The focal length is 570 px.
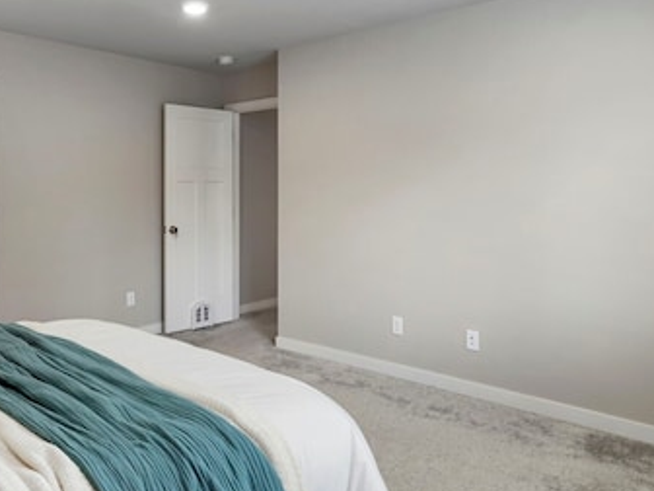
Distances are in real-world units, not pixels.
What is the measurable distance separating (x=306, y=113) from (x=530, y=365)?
2248mm

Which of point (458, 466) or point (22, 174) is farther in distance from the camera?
point (22, 174)

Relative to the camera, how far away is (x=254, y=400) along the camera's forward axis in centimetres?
173

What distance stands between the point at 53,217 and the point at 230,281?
1.85 meters

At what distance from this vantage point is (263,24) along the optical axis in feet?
12.2

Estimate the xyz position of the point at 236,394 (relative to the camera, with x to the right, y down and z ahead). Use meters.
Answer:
(-0.28, 0.44, 1.76)

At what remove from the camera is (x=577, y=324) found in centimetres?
341

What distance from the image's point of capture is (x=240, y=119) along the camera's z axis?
5.50 meters

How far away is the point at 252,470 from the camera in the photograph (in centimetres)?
142

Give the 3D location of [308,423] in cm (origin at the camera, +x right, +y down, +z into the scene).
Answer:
(-6, 49, 168)

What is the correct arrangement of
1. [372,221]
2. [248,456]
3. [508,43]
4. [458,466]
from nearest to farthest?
1. [248,456]
2. [458,466]
3. [508,43]
4. [372,221]

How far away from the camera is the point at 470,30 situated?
3567 mm

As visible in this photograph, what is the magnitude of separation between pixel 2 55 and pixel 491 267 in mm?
3513

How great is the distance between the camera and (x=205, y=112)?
4970mm

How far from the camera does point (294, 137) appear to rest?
4432mm

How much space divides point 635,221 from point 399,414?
1.59 meters

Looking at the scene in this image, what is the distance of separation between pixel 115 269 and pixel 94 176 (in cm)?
78

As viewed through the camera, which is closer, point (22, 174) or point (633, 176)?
point (633, 176)

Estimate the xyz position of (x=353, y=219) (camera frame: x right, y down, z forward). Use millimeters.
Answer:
(163, -202, 4184)

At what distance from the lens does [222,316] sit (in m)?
5.36

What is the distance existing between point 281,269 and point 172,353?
8.10 ft

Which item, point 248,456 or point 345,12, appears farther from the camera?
point 345,12

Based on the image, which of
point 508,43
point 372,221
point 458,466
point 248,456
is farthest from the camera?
point 372,221
